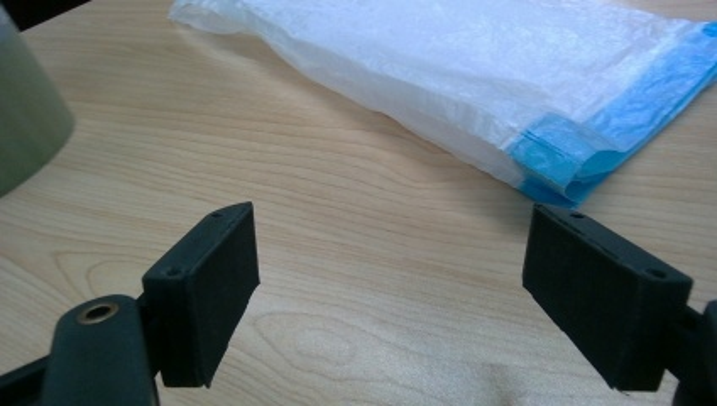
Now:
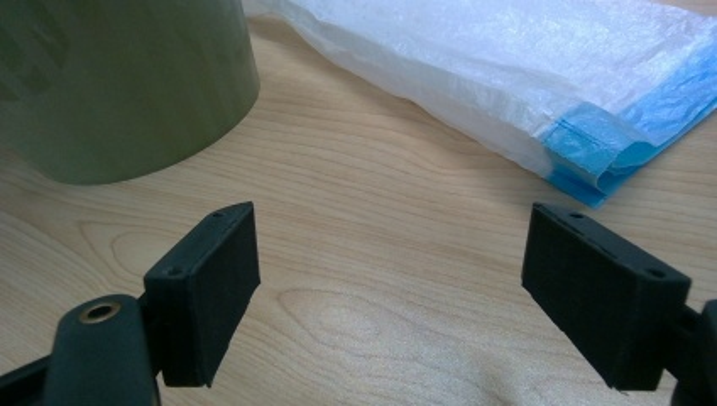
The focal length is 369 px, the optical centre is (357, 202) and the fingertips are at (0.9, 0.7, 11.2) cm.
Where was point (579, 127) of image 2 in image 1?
[544, 139]
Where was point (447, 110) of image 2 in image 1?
[419, 124]
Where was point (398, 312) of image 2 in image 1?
[373, 332]
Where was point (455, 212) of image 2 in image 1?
[430, 227]
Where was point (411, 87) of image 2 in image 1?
[384, 102]
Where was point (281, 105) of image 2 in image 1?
[257, 123]
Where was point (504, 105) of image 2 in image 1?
[472, 118]
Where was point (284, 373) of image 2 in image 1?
[260, 400]
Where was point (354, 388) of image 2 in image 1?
out of view
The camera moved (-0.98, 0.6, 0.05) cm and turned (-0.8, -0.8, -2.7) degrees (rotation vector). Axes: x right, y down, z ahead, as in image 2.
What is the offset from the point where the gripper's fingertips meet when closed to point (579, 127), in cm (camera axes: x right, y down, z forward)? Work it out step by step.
Same point in image 1: (544, 139)
Lens distortion: small
With the camera's turn undone = (544, 139) rotated by (0.8, 0.8, 2.7) degrees = (554, 142)
Disparity in x = 554 - 579 = -25 px
Pixels from centre = 554 - 357 = 197 px
Depth = (focal length * move right - pixels from centre * move ahead) / disparity = (369 * (-0.98) - 197 * 0.05) / (-25) = (-361.62 - 9.85) / (-25) = -371.47 / (-25) = 14.9 cm
Right of the camera = (x - centre x) * depth / focal length = (579 - 357) * 14.9 / 369 = 9.0 cm
Down from the camera = (y - centre y) * depth / focal length = (127 - 202) * 14.9 / 369 = -3.0 cm
From the fingertips = (right, down, depth) - fingertips = (9.0, -3.0, 14.9) - (0.9, 0.7, 11.2) = (8.1, -3.7, 3.7) cm
Would the fingertips close on that exact spot? no
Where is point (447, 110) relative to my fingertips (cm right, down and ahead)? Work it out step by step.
Same point in image 1: (419, 124)
Lens distortion: small
With the camera's turn undone = (419, 124) rotated by (0.8, 0.8, 2.7) degrees = (428, 122)
Disparity in x = 428 - 447 = -19 px
Pixels from centre = 428 - 357 = 71 px
Depth = (focal length * move right - pixels from centre * move ahead) / disparity = (369 * (-0.98) - 71 * 0.05) / (-19) = (-361.62 - 3.55) / (-19) = -365.17 / (-19) = 19.2 cm
Right of the camera = (x - centre x) * depth / focal length = (447 - 357) * 19.2 / 369 = 4.7 cm
Down from the camera = (y - centre y) * depth / focal length = (110 - 202) * 19.2 / 369 = -4.8 cm
From the fingertips = (right, down, depth) - fingertips = (4.7, -4.8, 19.2) - (0.9, 0.7, 11.2) = (3.8, -5.5, 8.0) cm
Would the fingertips close on that exact spot? no
